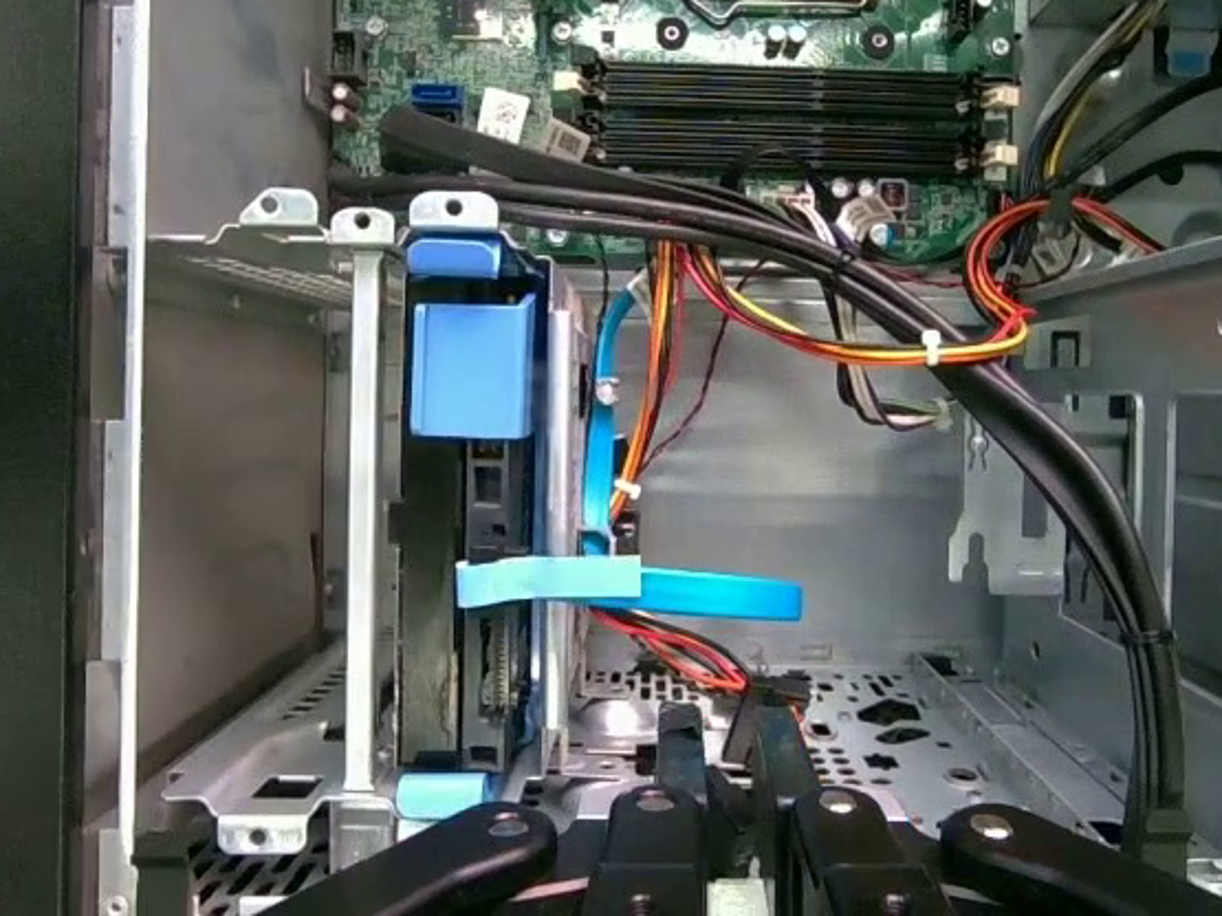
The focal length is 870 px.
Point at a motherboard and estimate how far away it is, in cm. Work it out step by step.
Pixel: (692, 18)
Edges: (333, 61), (1011, 61)
Size in the image = 1011 - 333 = 678 px
True size ≈ 24.1 cm
Depth = focal length * true size / size in the image = 870 * 24.1 / 678 = 30.9 cm
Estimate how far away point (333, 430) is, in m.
0.321
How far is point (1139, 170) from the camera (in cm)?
32.2
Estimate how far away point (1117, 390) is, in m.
0.241
